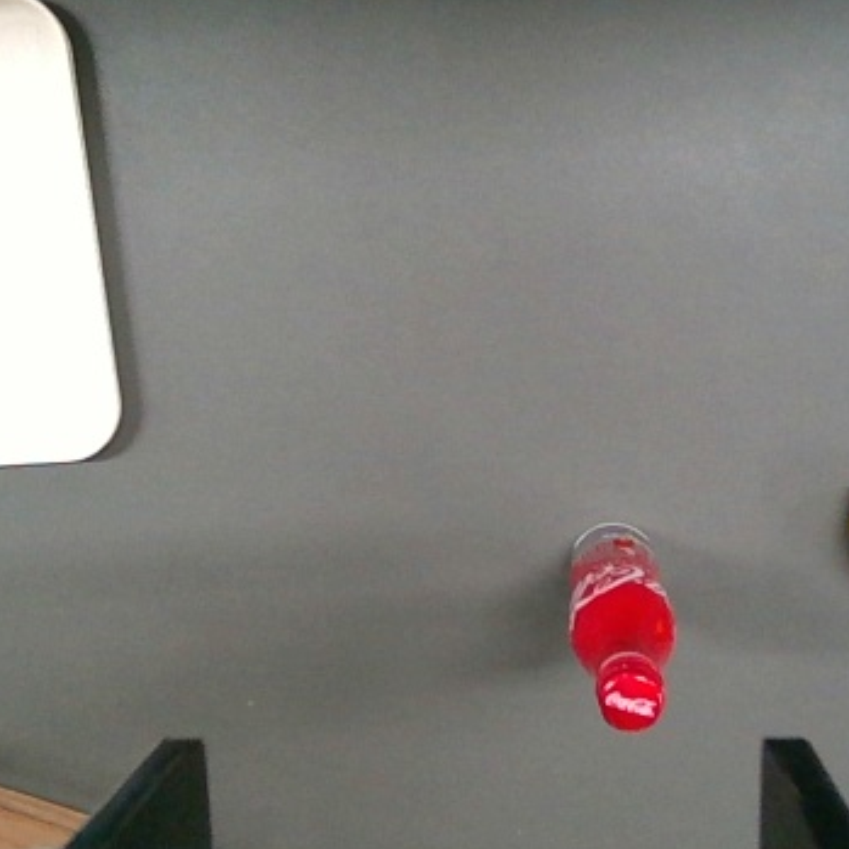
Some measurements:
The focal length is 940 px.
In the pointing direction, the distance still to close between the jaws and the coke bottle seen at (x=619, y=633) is 254 millimetres.
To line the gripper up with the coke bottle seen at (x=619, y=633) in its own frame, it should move 47 millimetres right and 68 millimetres down.
